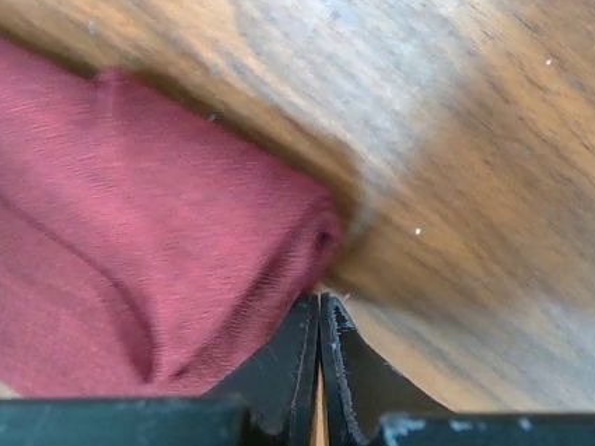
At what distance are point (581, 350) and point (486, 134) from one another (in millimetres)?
60

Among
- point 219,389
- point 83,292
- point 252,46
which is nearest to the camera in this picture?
point 219,389

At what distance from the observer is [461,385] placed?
0.506 feet

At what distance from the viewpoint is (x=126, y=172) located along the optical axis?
0.151m

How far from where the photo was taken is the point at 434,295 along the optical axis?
0.144 m

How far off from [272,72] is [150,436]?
0.114 metres

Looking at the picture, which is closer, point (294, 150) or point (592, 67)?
point (592, 67)

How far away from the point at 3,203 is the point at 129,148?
0.238ft

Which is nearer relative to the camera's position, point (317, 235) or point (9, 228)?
point (317, 235)

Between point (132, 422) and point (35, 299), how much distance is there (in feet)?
0.617

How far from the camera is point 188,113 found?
0.148 m

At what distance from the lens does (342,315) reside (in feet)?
0.415

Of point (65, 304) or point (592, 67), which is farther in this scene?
point (65, 304)

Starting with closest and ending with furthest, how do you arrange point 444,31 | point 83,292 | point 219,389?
point 219,389
point 444,31
point 83,292

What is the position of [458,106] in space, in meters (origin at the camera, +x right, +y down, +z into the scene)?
(0.035, -0.025, 0.119)

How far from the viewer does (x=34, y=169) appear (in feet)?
0.556

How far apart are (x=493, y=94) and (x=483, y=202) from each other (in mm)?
25

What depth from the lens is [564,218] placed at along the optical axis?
11.9cm

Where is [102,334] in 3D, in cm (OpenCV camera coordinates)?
(-6.6, 3.8, 19.0)

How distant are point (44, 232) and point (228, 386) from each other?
0.419 ft

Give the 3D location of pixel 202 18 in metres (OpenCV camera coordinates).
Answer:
(-0.023, -0.050, 0.137)

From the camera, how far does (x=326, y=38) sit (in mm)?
125

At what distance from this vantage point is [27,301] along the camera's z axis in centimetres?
20.4
